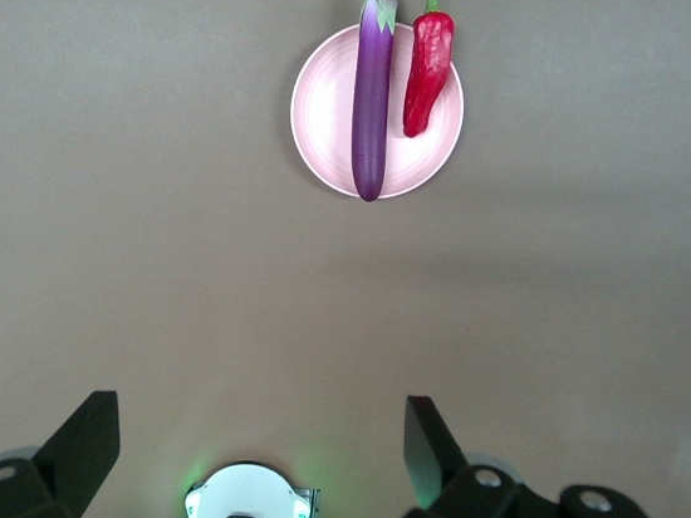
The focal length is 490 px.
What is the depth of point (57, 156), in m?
0.61
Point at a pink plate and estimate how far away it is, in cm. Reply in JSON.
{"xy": [323, 88], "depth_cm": 56.8}
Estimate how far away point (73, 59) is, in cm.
57.9
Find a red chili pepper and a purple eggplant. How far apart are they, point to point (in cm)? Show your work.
Red chili pepper: at (430, 71), depth ≈ 51.7 cm
Purple eggplant: at (377, 29), depth ≈ 49.7 cm
Difference in the image plane ≈ 6.9 cm
Depth difference = 51.7 - 49.7 = 2.0 cm
Straight-line distance = √(difference in the image plane² + depth difference²) = √(6.9² + 2.0²) = 7.2 cm
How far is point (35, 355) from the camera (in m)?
0.69
